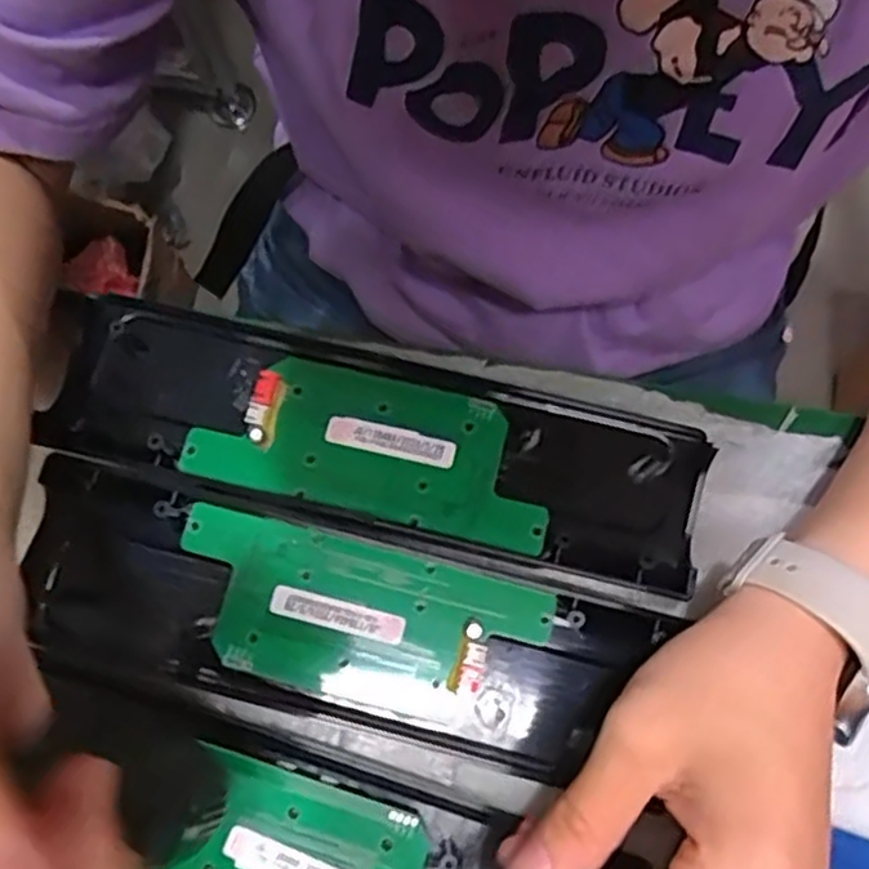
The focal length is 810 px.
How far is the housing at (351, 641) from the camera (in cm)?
29.0
